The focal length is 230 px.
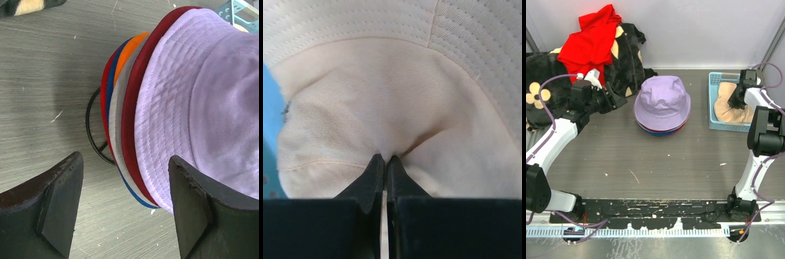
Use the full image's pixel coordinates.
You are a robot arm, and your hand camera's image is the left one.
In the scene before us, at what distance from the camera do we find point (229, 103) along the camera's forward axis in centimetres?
17.0

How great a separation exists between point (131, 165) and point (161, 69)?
94 mm

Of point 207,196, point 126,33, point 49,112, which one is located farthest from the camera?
point 126,33

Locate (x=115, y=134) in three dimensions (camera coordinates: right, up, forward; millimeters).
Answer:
(-14, -5, 227)

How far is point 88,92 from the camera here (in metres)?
0.354

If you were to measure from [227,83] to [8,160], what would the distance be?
0.255m

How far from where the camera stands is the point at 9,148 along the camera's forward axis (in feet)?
0.927

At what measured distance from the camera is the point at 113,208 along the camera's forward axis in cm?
36.9

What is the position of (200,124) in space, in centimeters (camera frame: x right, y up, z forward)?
(5.6, 0.4, 18.6)

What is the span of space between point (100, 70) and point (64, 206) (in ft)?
0.966

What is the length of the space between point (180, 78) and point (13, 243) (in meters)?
0.176

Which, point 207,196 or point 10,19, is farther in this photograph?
point 10,19

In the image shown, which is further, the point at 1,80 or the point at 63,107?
the point at 63,107

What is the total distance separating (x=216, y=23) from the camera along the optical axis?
0.768 ft

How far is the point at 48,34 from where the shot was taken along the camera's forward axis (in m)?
0.321

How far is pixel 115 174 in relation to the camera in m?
0.376

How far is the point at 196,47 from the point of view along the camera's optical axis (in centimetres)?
20.8
